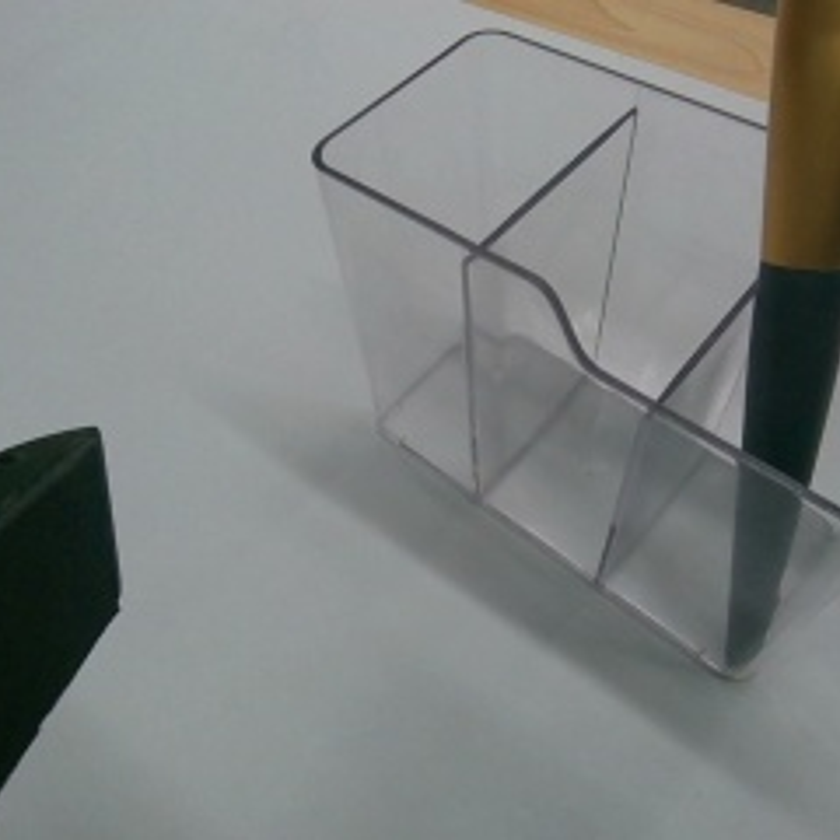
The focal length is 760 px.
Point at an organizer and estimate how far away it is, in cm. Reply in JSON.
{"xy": [544, 190], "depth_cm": 15.3}
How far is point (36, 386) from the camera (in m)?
0.263
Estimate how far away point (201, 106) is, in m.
0.348
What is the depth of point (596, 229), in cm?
18.2
